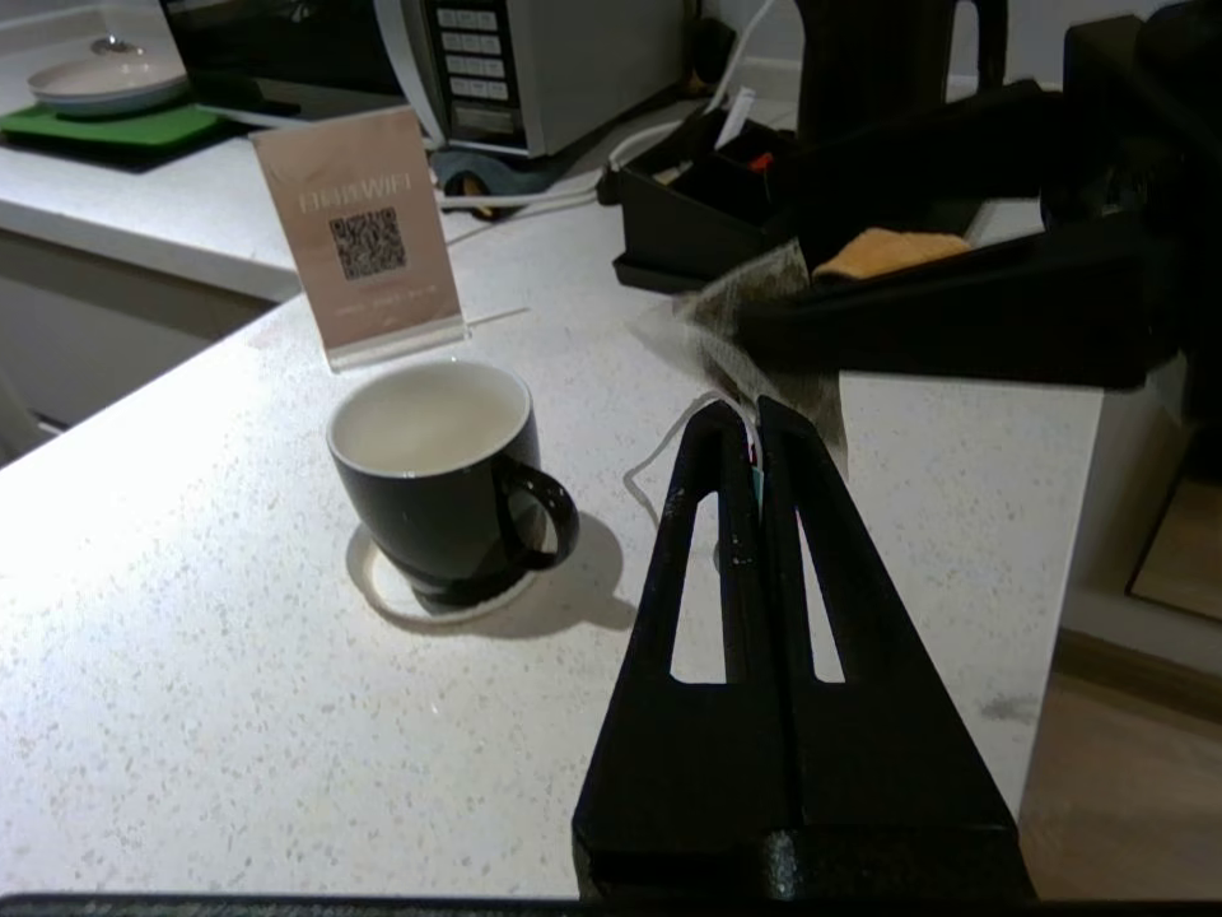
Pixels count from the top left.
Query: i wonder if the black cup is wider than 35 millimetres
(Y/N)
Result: Y
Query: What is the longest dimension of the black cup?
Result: 117 millimetres
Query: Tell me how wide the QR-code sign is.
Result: 42 millimetres
